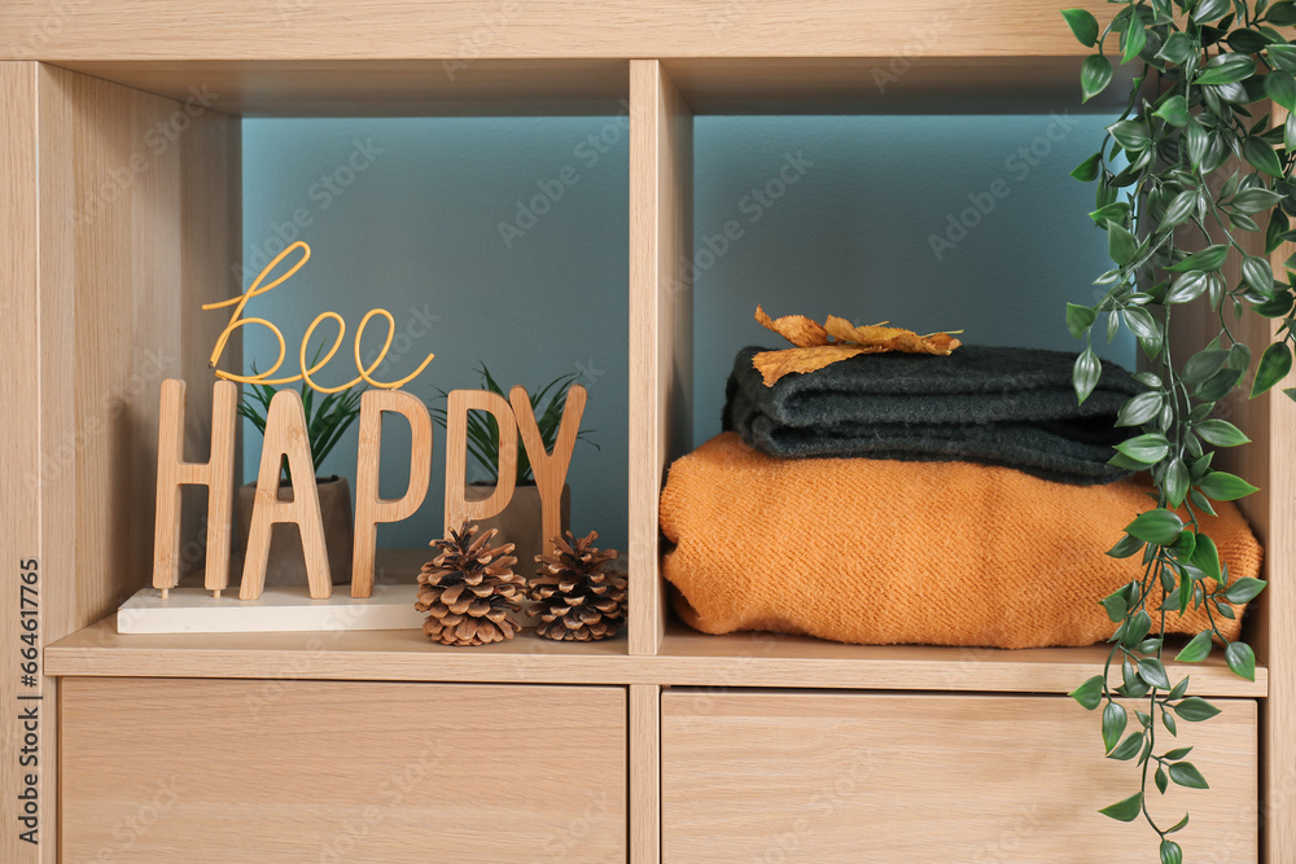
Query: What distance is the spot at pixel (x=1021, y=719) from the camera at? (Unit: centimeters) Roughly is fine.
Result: 78 cm
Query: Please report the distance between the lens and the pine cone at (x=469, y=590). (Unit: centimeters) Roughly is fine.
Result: 81 cm
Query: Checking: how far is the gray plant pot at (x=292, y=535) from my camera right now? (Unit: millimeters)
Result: 932 mm
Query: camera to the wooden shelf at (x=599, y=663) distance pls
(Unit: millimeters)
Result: 794 mm
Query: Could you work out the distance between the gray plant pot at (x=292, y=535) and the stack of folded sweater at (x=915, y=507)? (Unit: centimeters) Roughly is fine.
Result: 39 cm
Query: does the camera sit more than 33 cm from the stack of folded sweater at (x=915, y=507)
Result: Yes
